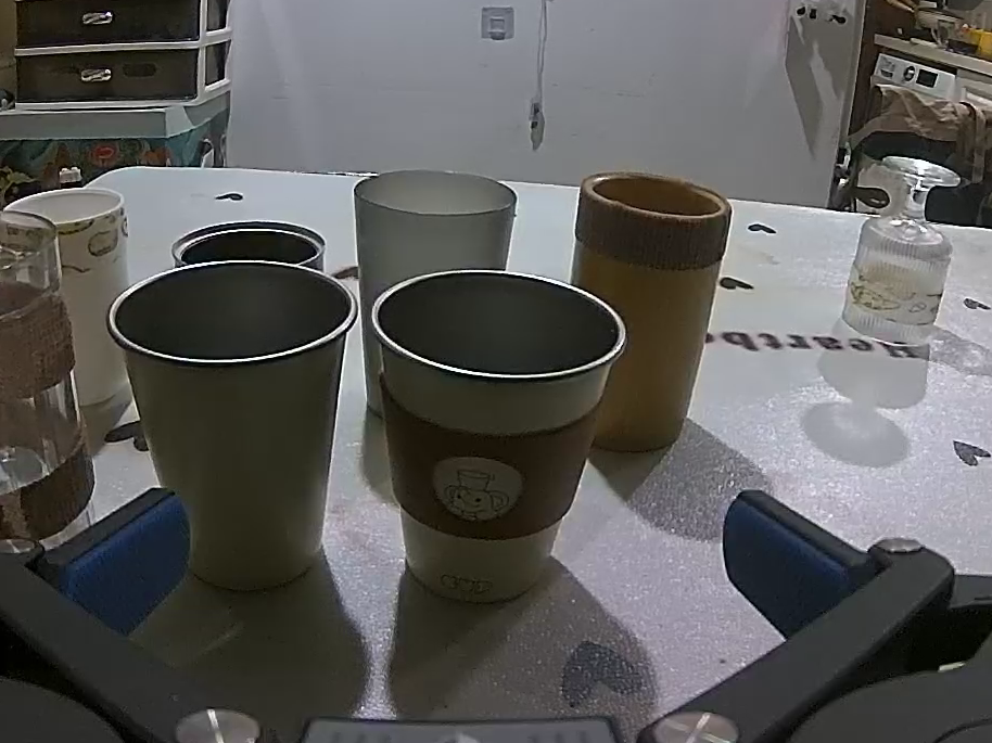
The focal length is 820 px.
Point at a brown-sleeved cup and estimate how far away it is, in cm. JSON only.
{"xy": [653, 238], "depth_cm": 34.6}
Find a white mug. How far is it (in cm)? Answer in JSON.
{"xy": [87, 218], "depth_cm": 35.1}
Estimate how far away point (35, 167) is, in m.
1.145
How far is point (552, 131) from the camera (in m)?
1.420
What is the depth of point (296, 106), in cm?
141.0
